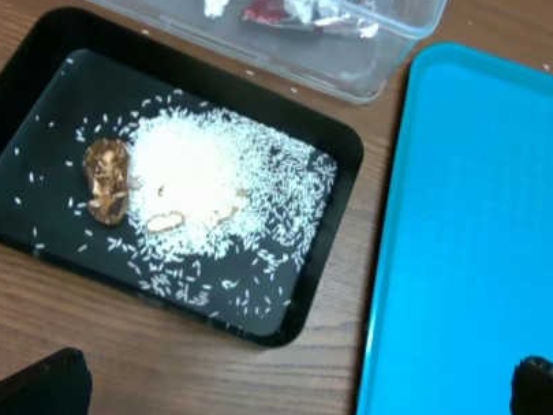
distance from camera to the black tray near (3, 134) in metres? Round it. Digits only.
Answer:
0.34
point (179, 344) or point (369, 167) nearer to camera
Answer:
point (179, 344)
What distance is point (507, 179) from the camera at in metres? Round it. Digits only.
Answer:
0.41
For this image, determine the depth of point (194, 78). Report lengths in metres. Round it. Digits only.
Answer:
0.37
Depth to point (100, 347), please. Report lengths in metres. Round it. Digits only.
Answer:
0.32
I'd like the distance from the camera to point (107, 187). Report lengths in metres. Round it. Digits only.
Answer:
0.34
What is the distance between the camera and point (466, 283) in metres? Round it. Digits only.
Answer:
0.37
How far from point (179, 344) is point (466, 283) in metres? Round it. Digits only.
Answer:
0.24
